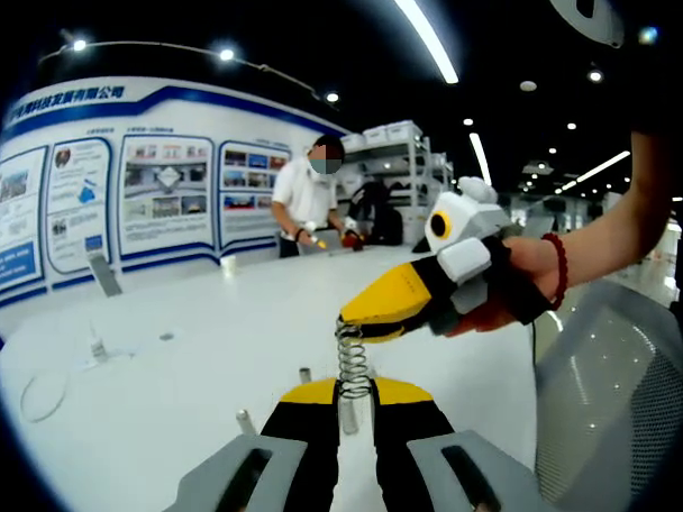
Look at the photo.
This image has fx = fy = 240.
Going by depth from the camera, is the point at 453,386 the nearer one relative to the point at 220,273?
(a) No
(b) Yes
(b)
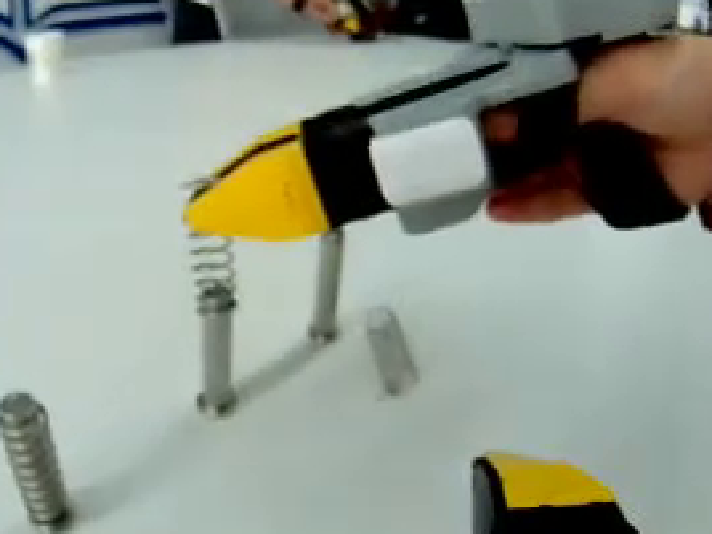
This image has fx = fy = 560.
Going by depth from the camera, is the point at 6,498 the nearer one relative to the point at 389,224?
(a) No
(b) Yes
(b)
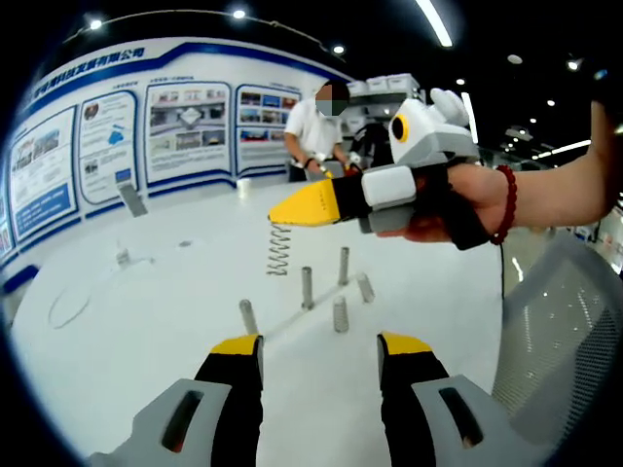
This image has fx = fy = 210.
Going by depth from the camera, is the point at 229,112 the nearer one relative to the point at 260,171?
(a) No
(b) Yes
(b)
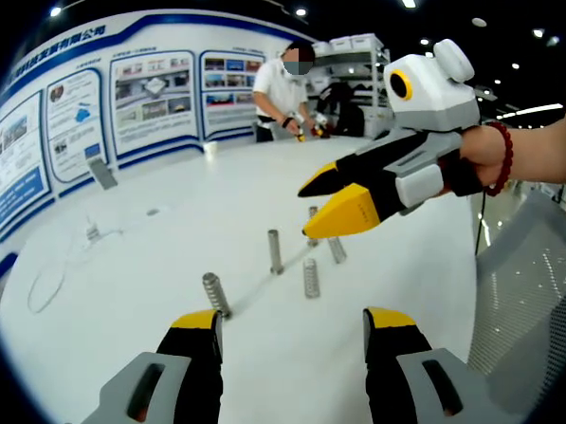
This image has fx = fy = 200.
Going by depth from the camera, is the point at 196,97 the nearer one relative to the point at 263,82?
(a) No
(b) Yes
(a)
